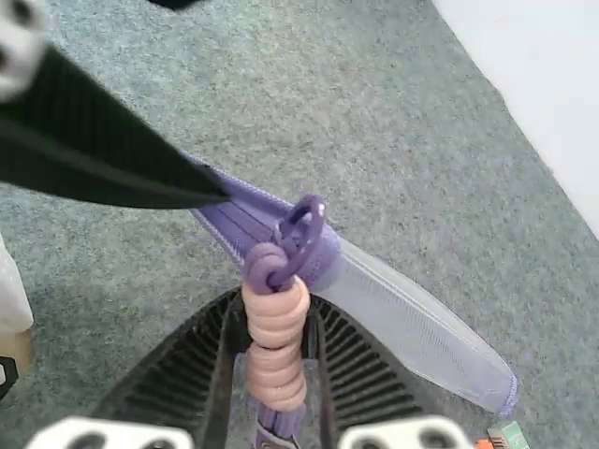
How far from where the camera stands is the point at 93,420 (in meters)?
0.073

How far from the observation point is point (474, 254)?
1.231 feet

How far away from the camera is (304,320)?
0.115 meters

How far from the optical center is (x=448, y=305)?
1.123 feet

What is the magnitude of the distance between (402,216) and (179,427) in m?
0.312

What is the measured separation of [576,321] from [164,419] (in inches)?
16.02

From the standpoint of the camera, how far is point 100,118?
8.8cm

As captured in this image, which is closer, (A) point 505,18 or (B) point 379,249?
(B) point 379,249

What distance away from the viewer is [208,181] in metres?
0.112

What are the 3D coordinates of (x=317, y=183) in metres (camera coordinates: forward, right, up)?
(0.352, 0.008, 0.035)

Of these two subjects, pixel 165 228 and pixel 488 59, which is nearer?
pixel 165 228

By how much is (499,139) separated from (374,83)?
151 millimetres

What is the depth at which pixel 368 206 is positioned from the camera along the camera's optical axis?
0.360 metres

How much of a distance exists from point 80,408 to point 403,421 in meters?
0.219

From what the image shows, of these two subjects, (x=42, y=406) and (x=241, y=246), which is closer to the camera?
(x=241, y=246)

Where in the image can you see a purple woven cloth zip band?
(235, 220)

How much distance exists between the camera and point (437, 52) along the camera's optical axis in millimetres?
495

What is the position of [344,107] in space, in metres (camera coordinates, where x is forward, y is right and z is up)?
(0.402, 0.035, 0.113)
